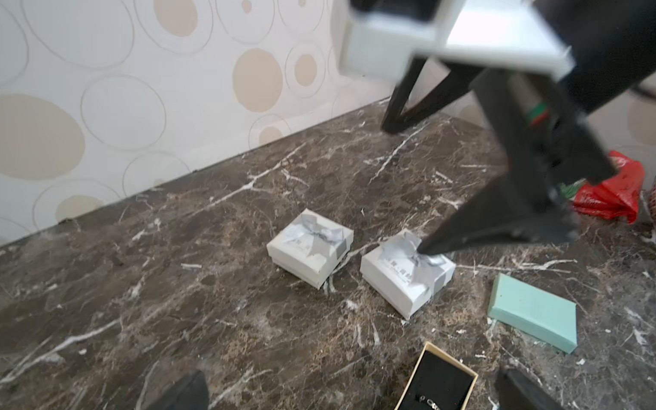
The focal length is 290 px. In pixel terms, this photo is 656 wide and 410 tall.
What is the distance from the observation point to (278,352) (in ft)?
0.92

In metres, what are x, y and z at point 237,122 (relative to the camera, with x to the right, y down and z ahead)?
(-0.171, -0.146, 0.581)

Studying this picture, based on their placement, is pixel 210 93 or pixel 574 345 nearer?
pixel 574 345

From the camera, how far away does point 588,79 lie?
0.376ft

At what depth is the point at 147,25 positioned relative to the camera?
0.44 metres

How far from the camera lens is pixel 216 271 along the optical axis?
35.7 cm

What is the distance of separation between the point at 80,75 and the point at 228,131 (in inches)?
8.42

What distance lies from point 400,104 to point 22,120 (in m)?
0.47

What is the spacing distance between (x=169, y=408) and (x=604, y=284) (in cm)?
44.9

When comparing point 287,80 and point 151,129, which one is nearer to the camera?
point 151,129

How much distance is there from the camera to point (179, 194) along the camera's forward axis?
0.47 meters

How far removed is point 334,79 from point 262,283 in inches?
19.83

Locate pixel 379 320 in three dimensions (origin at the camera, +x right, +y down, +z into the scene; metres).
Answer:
(0.056, 0.116, 0.300)

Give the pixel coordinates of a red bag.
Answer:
(611, 188)

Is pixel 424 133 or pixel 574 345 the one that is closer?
pixel 574 345

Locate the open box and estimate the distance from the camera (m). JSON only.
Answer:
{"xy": [449, 362], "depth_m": 0.243}

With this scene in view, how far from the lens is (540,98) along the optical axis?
111 millimetres

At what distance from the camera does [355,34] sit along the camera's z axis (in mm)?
96

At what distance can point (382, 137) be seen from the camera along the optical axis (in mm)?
606
